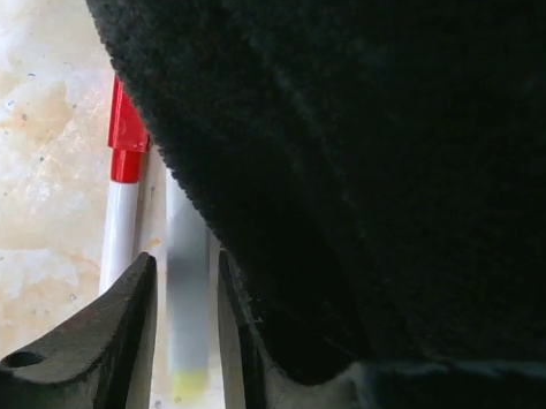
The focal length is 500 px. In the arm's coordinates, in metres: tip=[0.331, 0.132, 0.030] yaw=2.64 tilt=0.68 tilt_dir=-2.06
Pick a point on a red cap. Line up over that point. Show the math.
Red cap: pixel (128, 139)
Going straight down, the gripper lands at: (189, 252)
Error right in the picture ~ -0.017 m
Error up in the picture ~ 0.036 m
Picture right, in the arm's axes = (cos(yaw), sin(yaw)) = (cos(2.64), sin(2.64)) = (-0.877, 0.481)
Picture up, in the arm's axes = (-sin(yaw), cos(yaw)) = (-0.481, -0.877)
Move = error right * picture right + error up * picture up = -0.017 * (-0.877, 0.481) + 0.036 * (-0.481, -0.877) = (-0.002, -0.040) m
Target = tip + move = (0.331, 0.132) + (-0.002, -0.040) = (0.329, 0.092) m
Length of the move = sqrt((-0.002)**2 + (-0.040)**2) = 0.040 m
Lined up before the move (within 0.02 m)? 0.040 >= 0.02, so no
